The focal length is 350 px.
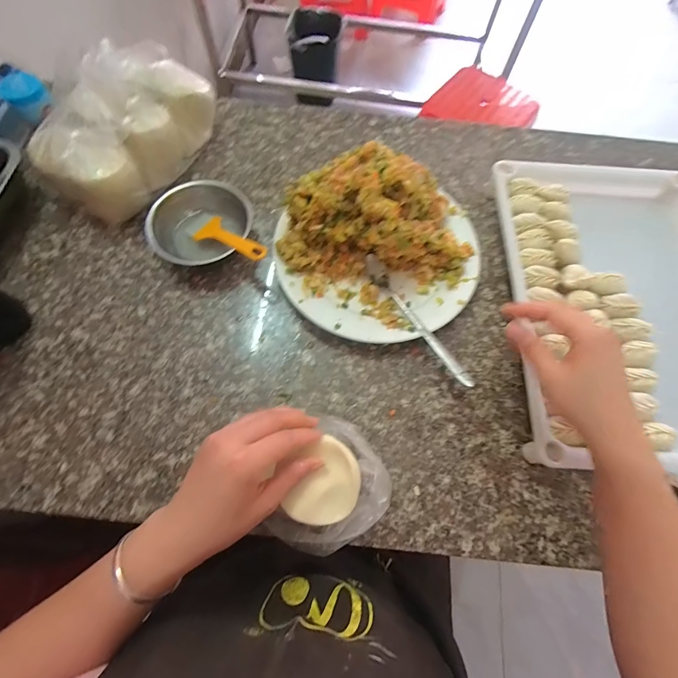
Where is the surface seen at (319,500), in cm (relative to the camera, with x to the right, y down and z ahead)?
(-1.7, 13.6, 29.2)

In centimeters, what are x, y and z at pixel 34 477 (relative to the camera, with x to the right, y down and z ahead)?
(-30.4, 13.9, 34.5)

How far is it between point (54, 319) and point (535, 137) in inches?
28.25

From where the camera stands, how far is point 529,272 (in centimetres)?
39.6

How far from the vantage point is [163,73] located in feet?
1.438

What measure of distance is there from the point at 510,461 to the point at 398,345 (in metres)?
0.169

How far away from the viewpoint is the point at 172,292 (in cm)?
42.2

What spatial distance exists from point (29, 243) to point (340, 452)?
47.3 cm

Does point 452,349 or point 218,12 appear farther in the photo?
point 218,12

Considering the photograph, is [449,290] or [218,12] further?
[218,12]

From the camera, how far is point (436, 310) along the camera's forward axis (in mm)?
399

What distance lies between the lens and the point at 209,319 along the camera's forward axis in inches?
16.21

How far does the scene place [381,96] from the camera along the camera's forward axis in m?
1.355

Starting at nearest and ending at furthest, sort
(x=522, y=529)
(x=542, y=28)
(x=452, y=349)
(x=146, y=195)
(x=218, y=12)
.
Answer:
(x=522, y=529)
(x=452, y=349)
(x=146, y=195)
(x=218, y=12)
(x=542, y=28)

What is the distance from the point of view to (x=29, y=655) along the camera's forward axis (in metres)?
0.245

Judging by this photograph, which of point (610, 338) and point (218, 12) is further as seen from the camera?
point (218, 12)

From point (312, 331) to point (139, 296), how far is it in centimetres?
21.6

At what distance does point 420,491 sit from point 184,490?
22.1 centimetres

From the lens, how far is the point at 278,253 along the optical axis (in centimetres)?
41.0

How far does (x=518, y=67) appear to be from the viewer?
2.081m

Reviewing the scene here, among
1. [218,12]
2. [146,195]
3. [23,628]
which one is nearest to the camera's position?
[23,628]

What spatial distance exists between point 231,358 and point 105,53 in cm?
37.0

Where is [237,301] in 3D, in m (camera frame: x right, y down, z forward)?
(-0.124, -0.046, 0.424)
